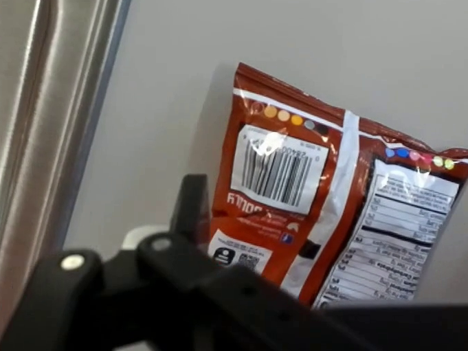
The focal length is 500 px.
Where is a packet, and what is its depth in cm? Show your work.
Location: (337, 192)
Opposite edges: (220, 163), (432, 243)
Apparent size = √((432 - 220)² + (243 - 163)²) = 227 px
Actual size ≈ 11.3 cm
Distance from the camera = focal length · actual size / apparent size = 500 · 11.3 / 227 = 24.9 cm
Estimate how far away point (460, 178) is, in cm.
25.5
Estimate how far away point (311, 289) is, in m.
0.26
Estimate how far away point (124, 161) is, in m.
0.27
